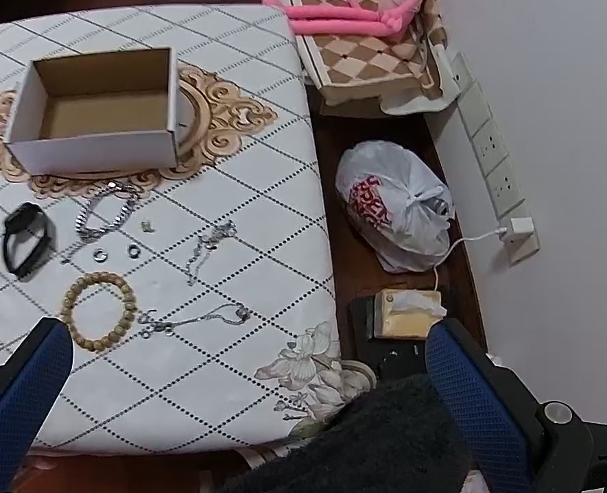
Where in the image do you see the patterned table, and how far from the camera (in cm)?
(225, 352), 37.8 cm

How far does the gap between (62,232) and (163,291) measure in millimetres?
126

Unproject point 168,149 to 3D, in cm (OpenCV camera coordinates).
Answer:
(-13.3, -9.5, 39.4)

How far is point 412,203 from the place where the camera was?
2.562 feet

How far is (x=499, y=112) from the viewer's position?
70.2 centimetres

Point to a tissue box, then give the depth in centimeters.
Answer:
(410, 311), 79.1 centimeters

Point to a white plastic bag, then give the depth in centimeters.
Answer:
[396, 201], 77.2 centimeters

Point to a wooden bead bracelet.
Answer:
(99,304)

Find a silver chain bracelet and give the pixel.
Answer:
[108,210]

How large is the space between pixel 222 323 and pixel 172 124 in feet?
0.633

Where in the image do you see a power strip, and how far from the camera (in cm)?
(492, 147), 74.0 cm

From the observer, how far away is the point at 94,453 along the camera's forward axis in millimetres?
334

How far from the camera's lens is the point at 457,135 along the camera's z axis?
852 millimetres

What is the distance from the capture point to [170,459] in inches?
27.54

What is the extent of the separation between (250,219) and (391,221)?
403mm

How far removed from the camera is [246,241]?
41.9 centimetres

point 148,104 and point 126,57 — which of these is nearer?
point 126,57

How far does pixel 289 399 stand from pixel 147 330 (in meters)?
0.146

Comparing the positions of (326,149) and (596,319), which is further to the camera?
(326,149)

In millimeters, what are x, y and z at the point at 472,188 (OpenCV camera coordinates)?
(355, -111, 826)

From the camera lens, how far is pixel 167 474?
687mm

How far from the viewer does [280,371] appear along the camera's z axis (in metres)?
0.381

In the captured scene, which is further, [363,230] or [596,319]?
[363,230]
